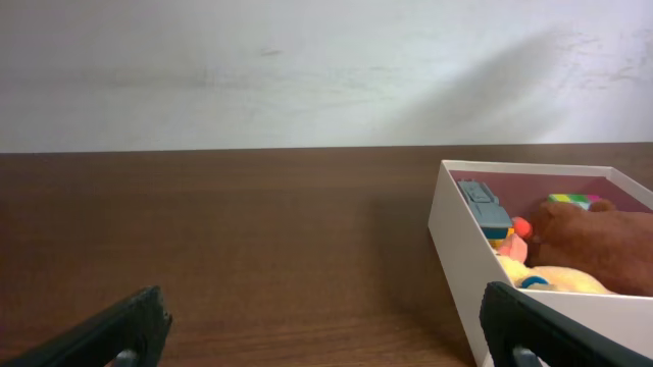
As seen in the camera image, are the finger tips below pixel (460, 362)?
No.
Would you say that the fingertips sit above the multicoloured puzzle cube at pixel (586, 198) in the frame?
No.
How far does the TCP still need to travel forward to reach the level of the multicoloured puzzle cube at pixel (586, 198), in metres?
The multicoloured puzzle cube at pixel (586, 198): 0.259 metres.
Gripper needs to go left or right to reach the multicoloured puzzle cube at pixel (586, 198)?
I'm going with right.
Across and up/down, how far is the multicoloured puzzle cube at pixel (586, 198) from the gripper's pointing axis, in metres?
Shift 0.295 metres to the right and 0.107 metres down.
